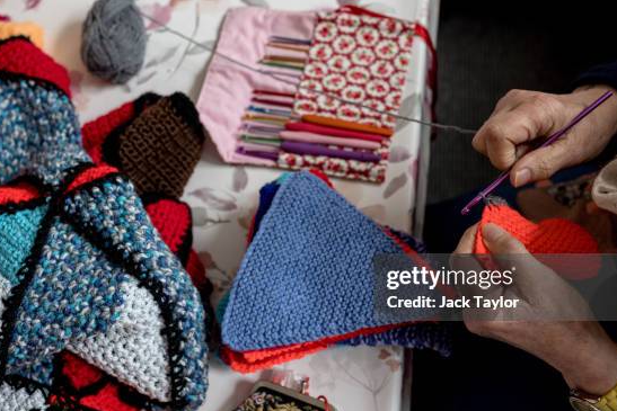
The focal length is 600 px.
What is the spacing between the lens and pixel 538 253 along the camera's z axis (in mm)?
638

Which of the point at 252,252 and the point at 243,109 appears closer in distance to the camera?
the point at 252,252

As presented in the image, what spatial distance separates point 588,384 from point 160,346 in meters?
0.44

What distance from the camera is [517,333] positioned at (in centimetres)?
61

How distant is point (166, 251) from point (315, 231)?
0.17m

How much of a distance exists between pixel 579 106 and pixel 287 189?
1.11 ft

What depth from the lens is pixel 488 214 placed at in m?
0.64

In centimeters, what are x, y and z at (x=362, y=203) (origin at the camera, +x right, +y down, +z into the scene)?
(7, 0, 79)

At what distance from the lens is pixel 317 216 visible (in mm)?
704

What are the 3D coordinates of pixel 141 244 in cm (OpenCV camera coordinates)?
(-17, 4, 62)

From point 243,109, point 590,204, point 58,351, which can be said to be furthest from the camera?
point 243,109

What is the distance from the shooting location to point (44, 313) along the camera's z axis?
23.2 inches

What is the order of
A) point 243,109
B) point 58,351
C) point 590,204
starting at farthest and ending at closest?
point 243,109
point 590,204
point 58,351

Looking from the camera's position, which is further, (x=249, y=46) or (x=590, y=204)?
(x=249, y=46)

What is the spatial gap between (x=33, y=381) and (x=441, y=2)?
1350 millimetres

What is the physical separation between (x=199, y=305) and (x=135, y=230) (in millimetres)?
104

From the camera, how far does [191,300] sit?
2.06 feet

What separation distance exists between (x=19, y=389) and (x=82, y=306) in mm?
119

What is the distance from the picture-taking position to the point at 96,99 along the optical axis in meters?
0.92

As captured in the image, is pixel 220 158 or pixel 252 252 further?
pixel 220 158

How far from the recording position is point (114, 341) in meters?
0.59

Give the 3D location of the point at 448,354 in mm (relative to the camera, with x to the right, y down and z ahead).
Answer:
(159, 169, 679)

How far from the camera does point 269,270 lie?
0.67 m
